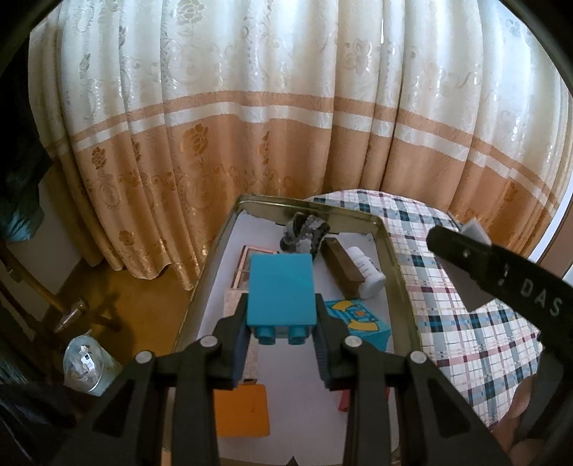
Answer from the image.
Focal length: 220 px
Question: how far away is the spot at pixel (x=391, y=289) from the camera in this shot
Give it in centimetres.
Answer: 21.9 cm

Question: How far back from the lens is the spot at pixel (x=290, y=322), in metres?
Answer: 0.089 m

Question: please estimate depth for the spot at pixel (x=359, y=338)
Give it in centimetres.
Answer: 7.7 cm

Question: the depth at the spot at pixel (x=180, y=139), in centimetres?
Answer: 43.1 cm

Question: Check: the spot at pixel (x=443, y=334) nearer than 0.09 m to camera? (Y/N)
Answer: N

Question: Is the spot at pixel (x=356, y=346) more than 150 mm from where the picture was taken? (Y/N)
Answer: N

